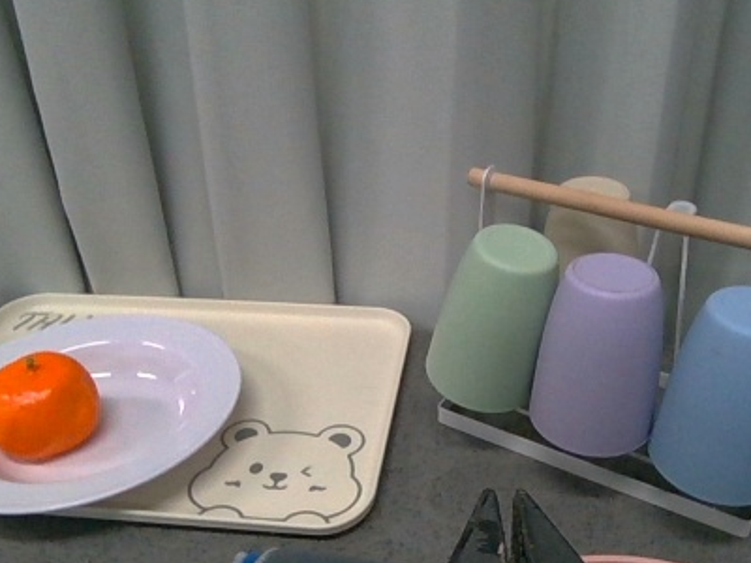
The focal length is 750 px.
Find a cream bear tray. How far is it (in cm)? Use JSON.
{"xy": [320, 365], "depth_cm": 63.1}
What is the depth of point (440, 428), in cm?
56.1
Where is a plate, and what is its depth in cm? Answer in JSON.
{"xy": [166, 374], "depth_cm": 60.6}
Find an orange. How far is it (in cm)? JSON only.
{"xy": [40, 402], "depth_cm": 49.9}
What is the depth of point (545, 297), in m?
0.446
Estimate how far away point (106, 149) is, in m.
0.610
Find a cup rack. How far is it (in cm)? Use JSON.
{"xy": [629, 473], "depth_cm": 49.3}
